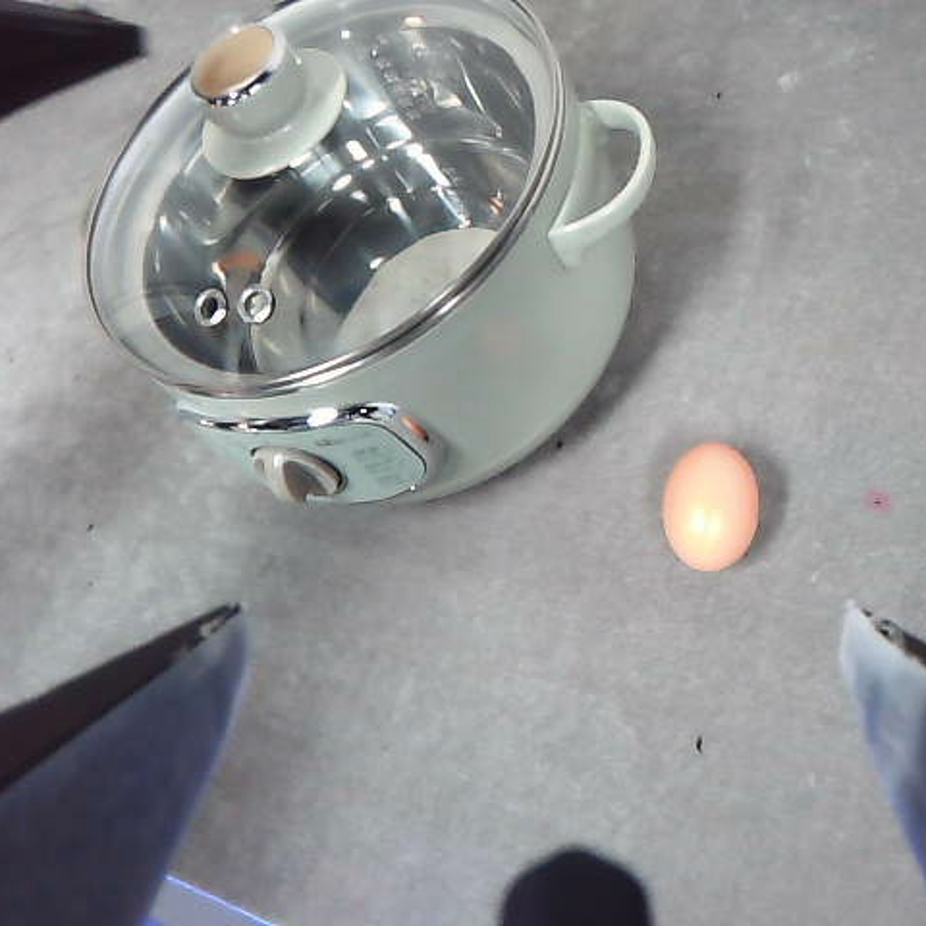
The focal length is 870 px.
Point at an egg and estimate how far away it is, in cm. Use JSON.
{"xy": [710, 506], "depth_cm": 37.5}
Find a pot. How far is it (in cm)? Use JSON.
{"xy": [396, 290], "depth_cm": 49.8}
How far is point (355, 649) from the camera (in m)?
0.441
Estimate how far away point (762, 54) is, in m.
0.523
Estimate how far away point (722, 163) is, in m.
0.499
